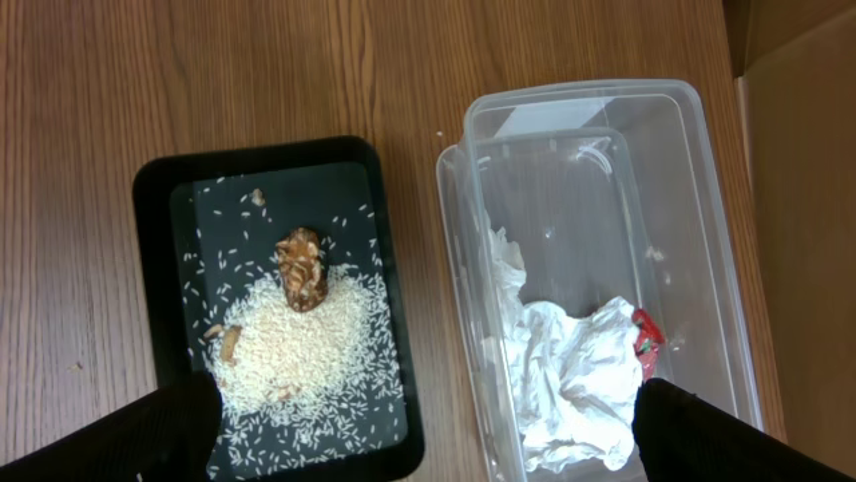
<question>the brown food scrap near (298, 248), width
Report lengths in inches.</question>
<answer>about 1.2 inches</answer>
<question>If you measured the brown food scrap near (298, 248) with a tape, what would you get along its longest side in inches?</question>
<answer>about 2.6 inches</answer>
